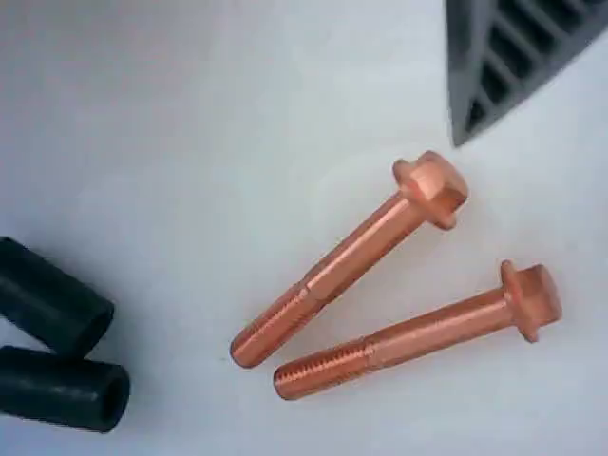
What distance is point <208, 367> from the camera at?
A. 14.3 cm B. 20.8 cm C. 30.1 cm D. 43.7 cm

B

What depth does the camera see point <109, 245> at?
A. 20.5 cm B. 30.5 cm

A

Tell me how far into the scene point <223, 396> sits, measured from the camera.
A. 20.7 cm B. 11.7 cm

A

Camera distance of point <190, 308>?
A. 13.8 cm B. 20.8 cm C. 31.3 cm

B

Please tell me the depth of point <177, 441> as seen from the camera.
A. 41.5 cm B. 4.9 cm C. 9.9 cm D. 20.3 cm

D

